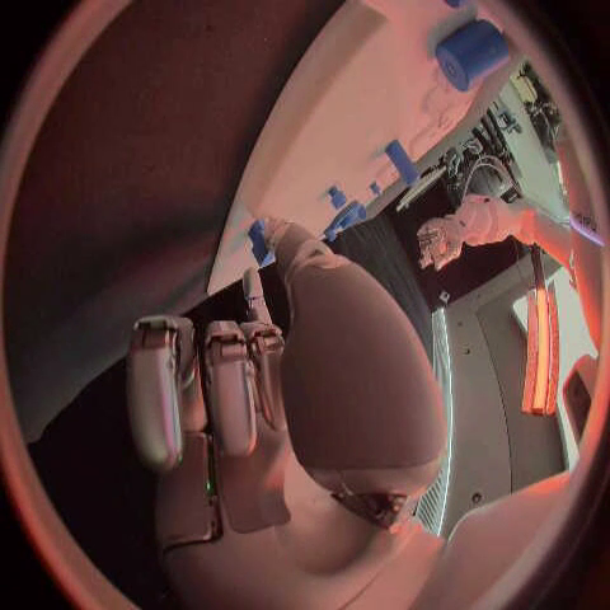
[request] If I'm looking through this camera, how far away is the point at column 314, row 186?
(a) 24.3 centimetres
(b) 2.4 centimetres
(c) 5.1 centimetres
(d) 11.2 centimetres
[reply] (d) 11.2 centimetres
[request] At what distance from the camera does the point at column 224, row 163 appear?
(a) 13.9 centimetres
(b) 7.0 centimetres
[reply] (b) 7.0 centimetres
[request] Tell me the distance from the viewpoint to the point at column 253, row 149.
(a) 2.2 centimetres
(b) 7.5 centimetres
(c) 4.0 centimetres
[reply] (b) 7.5 centimetres
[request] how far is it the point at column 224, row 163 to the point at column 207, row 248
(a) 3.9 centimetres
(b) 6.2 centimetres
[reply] (b) 6.2 centimetres
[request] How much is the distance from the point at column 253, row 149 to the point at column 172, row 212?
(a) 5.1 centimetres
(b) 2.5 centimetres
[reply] (a) 5.1 centimetres
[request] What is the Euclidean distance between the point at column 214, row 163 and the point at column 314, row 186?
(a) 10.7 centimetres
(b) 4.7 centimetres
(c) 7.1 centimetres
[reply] (c) 7.1 centimetres
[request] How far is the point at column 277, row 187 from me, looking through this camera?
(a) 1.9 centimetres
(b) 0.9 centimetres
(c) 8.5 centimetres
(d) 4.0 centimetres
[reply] (c) 8.5 centimetres
